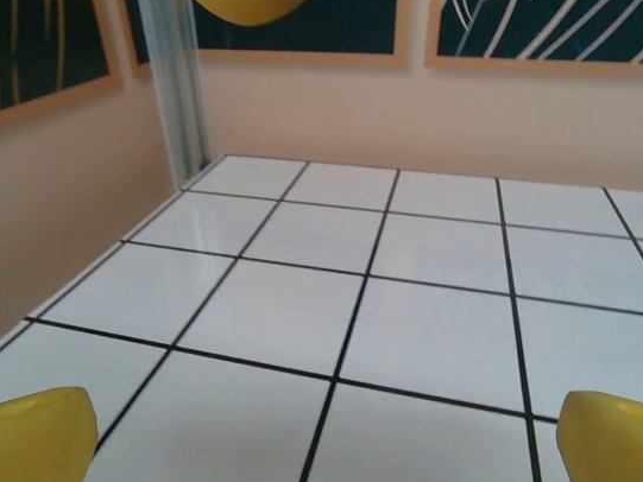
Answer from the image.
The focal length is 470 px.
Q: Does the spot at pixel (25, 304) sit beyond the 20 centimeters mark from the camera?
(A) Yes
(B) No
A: (A)
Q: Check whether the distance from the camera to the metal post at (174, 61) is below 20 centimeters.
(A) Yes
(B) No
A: (B)
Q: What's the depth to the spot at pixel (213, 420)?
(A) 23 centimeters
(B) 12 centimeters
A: (A)
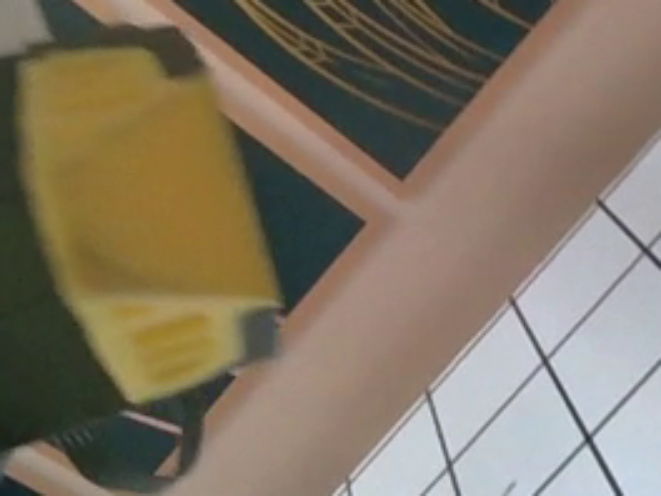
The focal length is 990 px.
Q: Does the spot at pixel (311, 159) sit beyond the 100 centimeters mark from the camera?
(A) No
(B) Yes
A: (A)
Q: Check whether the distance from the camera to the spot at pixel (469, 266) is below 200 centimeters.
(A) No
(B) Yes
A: (B)
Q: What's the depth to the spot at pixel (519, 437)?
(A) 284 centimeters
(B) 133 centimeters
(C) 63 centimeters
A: (C)
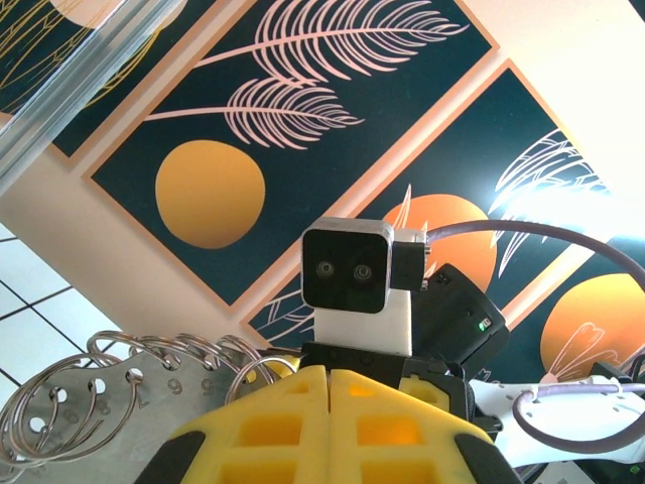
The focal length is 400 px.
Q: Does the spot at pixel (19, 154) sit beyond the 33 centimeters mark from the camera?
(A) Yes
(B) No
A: (A)
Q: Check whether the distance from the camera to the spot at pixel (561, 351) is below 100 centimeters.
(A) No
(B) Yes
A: (B)
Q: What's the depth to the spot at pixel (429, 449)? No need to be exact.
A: 6 centimeters
